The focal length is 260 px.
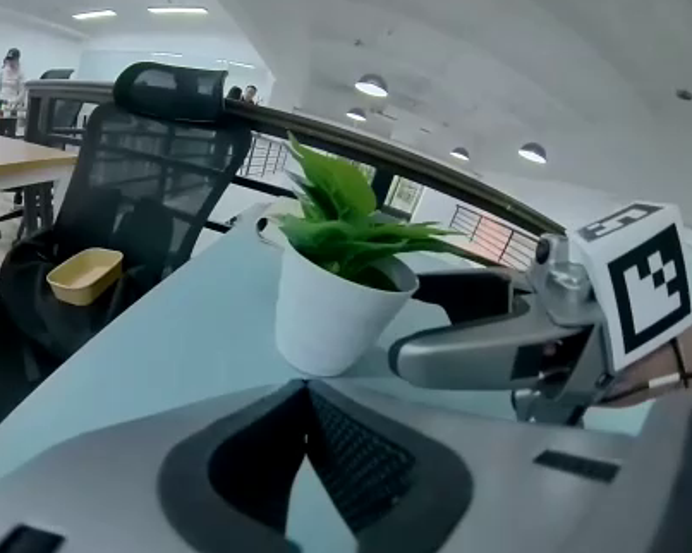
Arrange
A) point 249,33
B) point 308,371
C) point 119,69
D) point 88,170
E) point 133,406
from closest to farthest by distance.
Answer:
point 133,406 → point 308,371 → point 88,170 → point 249,33 → point 119,69

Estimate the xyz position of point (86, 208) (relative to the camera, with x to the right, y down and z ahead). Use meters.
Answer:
(-0.663, -0.165, 0.451)

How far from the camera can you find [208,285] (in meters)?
0.25

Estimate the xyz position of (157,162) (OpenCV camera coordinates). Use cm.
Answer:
(-47.0, -28.7, 50.4)

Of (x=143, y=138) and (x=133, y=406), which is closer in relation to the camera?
(x=133, y=406)

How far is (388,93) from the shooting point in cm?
553.0

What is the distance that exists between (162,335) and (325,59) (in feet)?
21.34

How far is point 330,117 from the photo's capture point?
6230mm

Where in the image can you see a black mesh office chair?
[119,198]

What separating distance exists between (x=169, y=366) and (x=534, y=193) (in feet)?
21.84

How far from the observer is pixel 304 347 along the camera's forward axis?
197mm

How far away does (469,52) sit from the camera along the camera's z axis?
3201 mm

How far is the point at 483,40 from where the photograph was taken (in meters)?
2.80

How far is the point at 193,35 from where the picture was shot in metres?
3.29

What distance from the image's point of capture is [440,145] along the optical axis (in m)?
6.55

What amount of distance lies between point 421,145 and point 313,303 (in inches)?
296.14

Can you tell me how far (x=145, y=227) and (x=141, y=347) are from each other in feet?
1.65

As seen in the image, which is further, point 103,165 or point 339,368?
point 103,165
